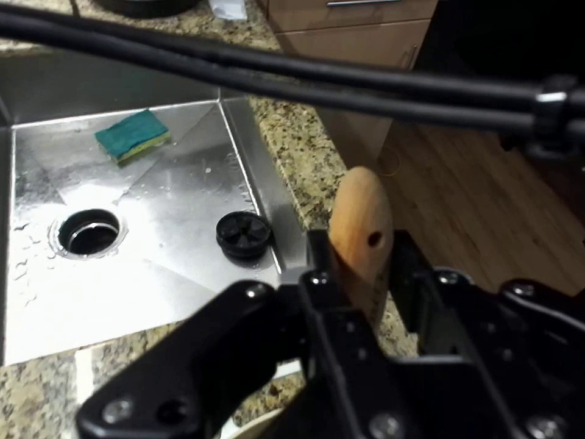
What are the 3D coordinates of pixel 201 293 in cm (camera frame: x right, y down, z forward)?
(-13.4, 10.9, 65.2)

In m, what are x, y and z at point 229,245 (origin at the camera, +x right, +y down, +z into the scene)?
(-0.095, 0.039, 0.669)

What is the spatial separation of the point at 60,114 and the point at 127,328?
1.455ft

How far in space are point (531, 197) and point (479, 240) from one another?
0.359 meters

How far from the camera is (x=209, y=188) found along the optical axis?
0.769 meters

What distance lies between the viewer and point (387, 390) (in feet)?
0.270

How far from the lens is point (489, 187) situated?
1842 millimetres

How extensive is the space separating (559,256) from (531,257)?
0.348ft

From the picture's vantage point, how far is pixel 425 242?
1.646 metres

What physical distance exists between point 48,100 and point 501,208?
1.610 metres

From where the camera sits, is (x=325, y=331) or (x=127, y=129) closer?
(x=325, y=331)

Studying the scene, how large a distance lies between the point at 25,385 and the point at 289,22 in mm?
955

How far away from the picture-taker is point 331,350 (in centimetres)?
9.4

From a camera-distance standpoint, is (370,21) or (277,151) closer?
(277,151)

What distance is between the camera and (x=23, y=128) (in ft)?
2.587

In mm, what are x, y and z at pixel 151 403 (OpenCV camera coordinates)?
(-27, 35, 85)

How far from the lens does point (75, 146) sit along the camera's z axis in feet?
2.578

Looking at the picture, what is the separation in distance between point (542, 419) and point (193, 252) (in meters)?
0.645

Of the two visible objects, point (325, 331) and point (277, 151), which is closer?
point (325, 331)

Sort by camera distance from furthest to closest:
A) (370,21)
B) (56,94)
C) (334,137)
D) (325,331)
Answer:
(334,137)
(370,21)
(56,94)
(325,331)

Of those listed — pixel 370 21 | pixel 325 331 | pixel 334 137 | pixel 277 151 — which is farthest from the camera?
pixel 334 137

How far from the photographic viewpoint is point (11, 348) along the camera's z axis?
1.854 feet

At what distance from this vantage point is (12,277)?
62.2cm
